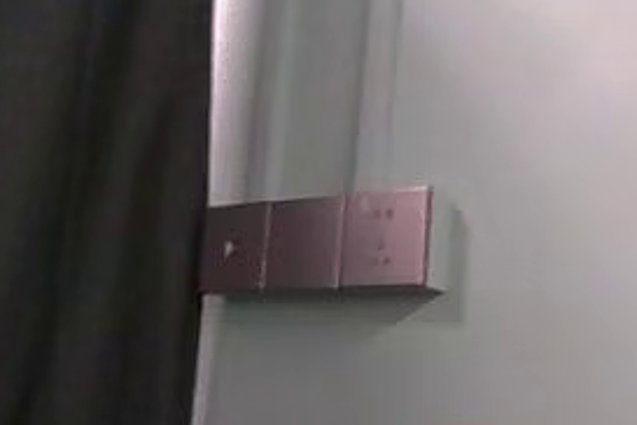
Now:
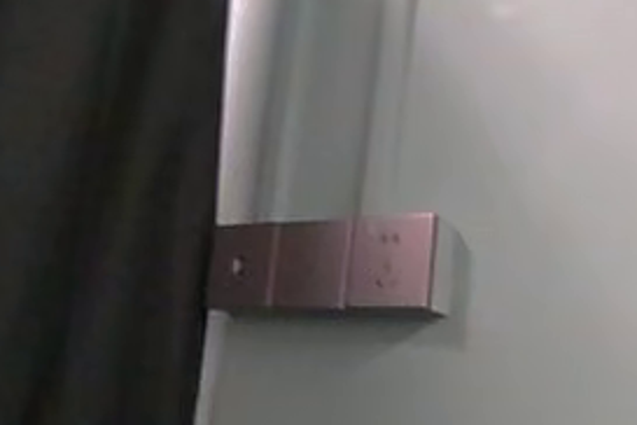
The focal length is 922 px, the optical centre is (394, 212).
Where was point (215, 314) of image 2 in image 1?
[210, 297]
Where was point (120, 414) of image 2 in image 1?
[114, 405]
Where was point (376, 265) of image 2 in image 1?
[371, 241]
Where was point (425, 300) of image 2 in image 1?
[421, 276]
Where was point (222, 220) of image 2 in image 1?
[214, 201]
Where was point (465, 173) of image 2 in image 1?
[460, 144]
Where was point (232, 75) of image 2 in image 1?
[220, 53]
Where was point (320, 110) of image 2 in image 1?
[311, 85]
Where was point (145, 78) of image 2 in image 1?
[129, 59]
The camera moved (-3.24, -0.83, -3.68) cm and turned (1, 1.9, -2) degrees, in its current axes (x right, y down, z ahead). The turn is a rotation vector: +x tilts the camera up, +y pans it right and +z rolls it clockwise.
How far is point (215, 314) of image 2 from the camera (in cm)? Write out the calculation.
In image 1: (210, 297)
Lens distortion: small
Corrected for the turn = (210, 297) rotated by (-1, -1.9, 2) degrees = (174, 307)
Parallax in x = 174 - 215 = -41 px
Pixels from centre = 174 - 394 = -220 px
Depth = (focal length · move right - pixels from centre · move ahead) / parallax = (922 · (-3.24) - (-220) · (-3.68)) / (-41) = (-2987.28 - 809.6) / (-41) = -3796.88 / (-41) = 92.6 cm
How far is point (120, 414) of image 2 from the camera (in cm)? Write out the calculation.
In image 1: (114, 405)
Lens distortion: small
Corrected for the turn = (114, 405) rotated by (-1, -1.9, 2) degrees = (72, 413)
Parallax in x = 72 - 120 = -48 px
Pixels from centre = 72 - 394 = -322 px
Depth = (focal length · move right - pixels from centre · move ahead) / parallax = (922 · (-3.24) - (-322) · (-3.68)) / (-48) = (-2987.28 - 1184.96) / (-48) = -4172.24 / (-48) = 86.9 cm
